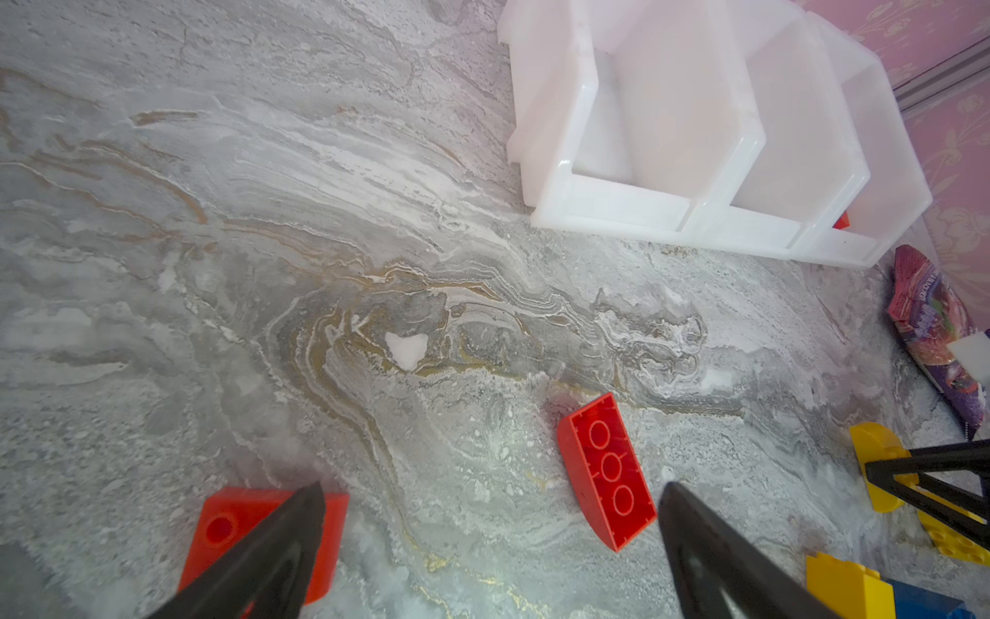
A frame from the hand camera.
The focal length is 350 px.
Would moving the yellow lego at (847, 585) rightward in the camera view bring it horizontally closer to the small red square plastic brick at (593, 437)?
No.
Does the yellow lego at (847, 585) come before or after the image centre in a left-to-right scan?
After.
Suppose the image is a map with north at the top. Is the small red square plastic brick at (593, 437) north of the yellow lego at (847, 585)?
Yes.
Sideways bump of the small red square plastic brick at (593, 437) with the gripper: trailing edge is right or left, camera view?
Left.
